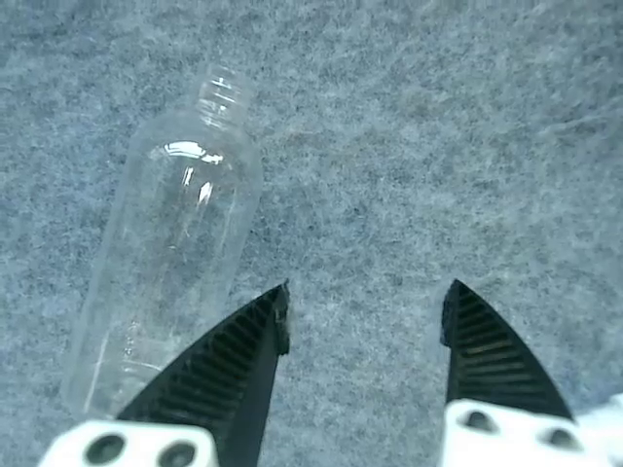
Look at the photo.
Operator: Quick sanity check: the spot at (212, 58) more than 73 mm out from the camera? (yes/no)
Robot: Yes.
Operator: What distance separates the spot at (213, 278) from the camera?
Robot: Roughly 159 mm.
Operator: What's the distance from my viewpoint to the spot at (381, 23)?
Robot: Roughly 145 mm.
Operator: Give me the depth of the spot at (356, 152).
Robot: Roughly 149 mm.
